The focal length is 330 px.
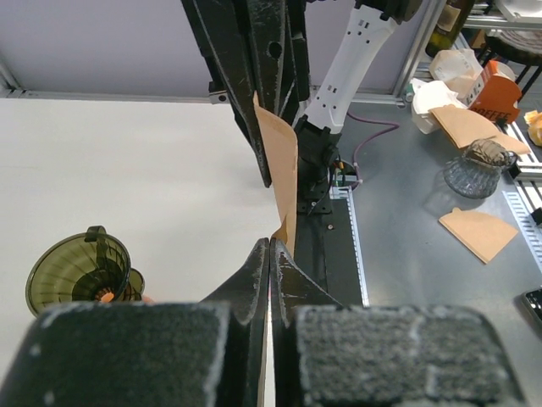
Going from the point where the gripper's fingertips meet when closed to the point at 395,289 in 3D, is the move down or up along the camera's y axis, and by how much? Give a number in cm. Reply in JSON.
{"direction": "down", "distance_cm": 12.8}

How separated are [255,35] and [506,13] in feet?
4.45

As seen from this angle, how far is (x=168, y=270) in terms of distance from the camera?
1.888 ft

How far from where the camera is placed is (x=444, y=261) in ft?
2.00

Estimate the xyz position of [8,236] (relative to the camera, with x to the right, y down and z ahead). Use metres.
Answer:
(-0.484, 0.055, 0.597)

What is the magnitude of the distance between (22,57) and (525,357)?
1227 mm

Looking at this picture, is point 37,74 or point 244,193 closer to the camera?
point 244,193

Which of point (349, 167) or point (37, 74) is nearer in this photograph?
point (349, 167)

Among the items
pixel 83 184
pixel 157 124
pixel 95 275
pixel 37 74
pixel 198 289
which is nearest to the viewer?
pixel 95 275

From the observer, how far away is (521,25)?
3.655ft

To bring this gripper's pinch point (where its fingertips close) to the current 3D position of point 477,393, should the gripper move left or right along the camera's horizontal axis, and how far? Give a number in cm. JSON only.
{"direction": "right", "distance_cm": 2.0}

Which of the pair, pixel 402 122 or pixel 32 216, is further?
pixel 402 122

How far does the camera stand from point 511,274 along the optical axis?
0.60 m

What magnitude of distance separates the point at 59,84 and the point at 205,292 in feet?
2.37

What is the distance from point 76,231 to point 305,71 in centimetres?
55.7

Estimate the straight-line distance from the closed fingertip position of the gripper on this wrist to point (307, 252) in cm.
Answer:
46.6

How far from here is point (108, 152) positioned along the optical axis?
0.72 m

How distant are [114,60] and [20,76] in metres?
0.27

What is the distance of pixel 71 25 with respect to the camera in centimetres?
74.8

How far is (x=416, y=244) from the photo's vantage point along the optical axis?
0.63 meters

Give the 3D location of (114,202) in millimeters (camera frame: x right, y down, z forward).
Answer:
(-314, -7, 648)

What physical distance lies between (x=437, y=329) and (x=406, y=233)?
653 millimetres

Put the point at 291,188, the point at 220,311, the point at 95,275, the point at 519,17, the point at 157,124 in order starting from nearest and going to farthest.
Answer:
the point at 220,311 → the point at 291,188 → the point at 95,275 → the point at 157,124 → the point at 519,17

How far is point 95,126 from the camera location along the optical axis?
76.5 centimetres

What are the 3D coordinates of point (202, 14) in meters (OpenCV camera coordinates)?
(-0.040, -0.107, 0.184)

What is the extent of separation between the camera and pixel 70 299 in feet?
1.25

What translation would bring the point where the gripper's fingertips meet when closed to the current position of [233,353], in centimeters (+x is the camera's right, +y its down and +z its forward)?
(-0.4, 0.3, -10.4)
